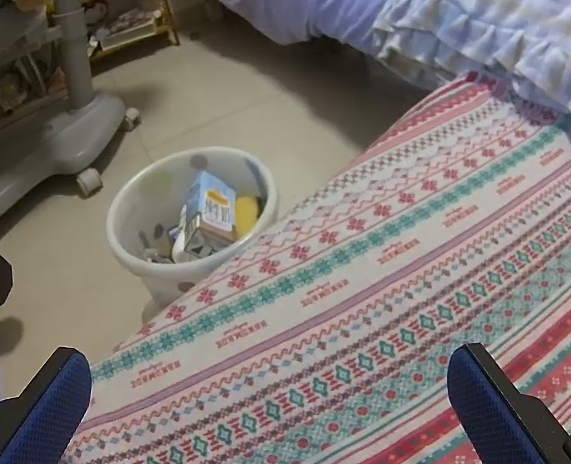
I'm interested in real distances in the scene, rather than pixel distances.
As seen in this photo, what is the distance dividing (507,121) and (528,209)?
0.14 m

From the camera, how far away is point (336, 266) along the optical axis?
365 millimetres

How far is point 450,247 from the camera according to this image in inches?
14.12

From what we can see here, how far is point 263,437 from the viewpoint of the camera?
0.894 ft

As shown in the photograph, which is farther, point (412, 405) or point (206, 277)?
point (206, 277)

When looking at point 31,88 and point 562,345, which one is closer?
point 562,345

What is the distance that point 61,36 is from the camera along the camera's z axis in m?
1.00

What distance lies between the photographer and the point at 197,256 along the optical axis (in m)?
0.46

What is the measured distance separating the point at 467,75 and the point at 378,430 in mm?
463

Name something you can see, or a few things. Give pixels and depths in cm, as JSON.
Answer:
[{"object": "blue-and-white carton", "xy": [211, 208], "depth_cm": 47.6}, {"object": "white bin", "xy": [128, 208], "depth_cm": 50.1}]

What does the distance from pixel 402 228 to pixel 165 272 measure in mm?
215

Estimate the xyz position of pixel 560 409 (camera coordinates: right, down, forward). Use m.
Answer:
(0.180, 0.117, 0.244)

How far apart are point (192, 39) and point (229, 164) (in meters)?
1.41

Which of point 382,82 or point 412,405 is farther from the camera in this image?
point 382,82

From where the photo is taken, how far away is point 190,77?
1.42 meters

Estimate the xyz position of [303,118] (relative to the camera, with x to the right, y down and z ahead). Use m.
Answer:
(0.045, -0.286, 1.130)

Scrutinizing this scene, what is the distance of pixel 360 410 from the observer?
0.28 m

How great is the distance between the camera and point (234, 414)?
0.29 m
